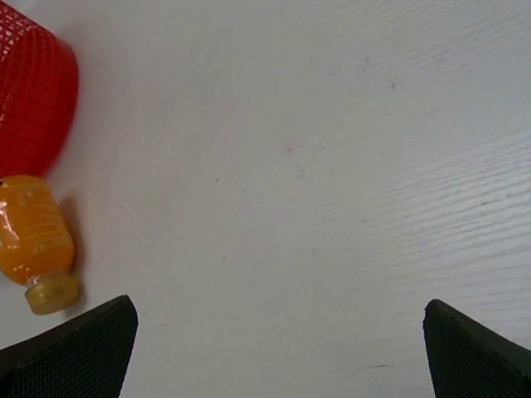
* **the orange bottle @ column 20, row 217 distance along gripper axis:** 0.196 metres
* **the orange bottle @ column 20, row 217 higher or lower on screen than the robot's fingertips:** Higher
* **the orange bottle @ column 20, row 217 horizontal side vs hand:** Left
